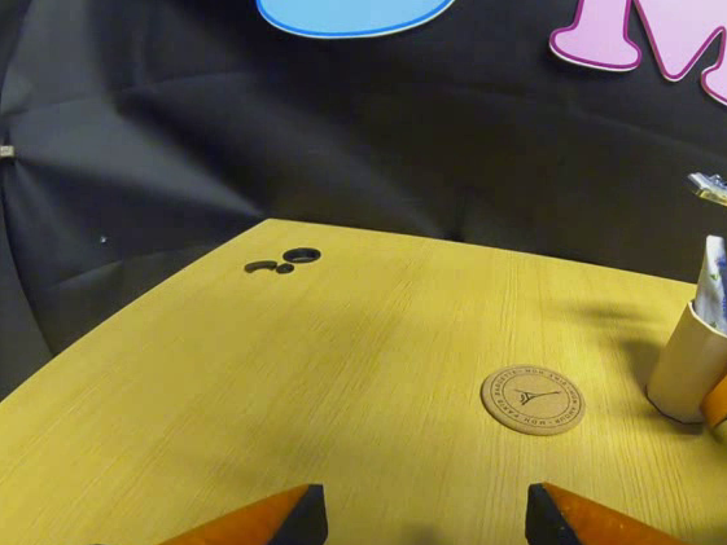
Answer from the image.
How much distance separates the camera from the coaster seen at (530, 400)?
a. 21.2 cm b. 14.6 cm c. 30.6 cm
c

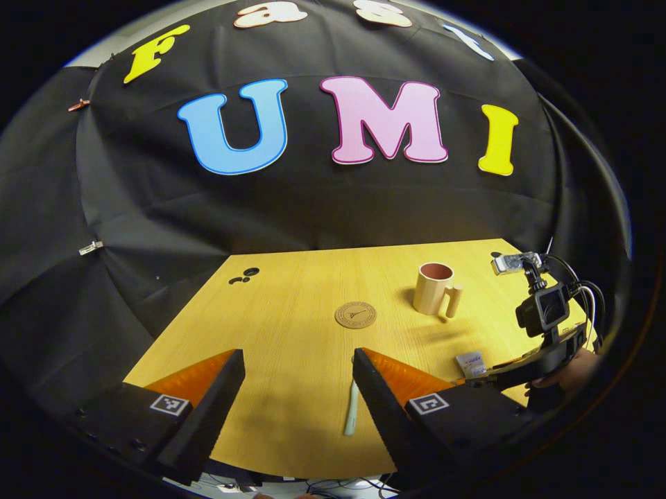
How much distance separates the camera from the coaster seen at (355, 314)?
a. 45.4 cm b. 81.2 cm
a

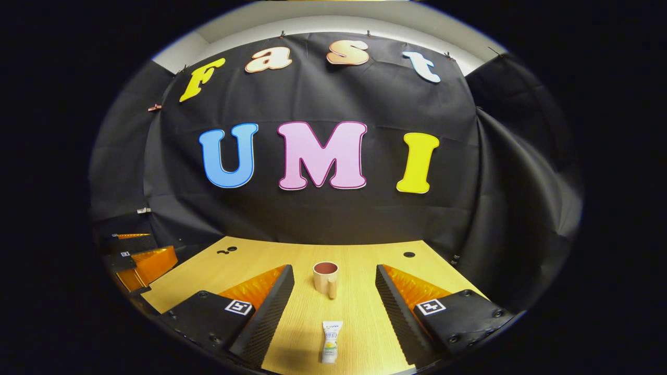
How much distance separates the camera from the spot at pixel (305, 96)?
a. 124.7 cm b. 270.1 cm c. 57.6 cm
c

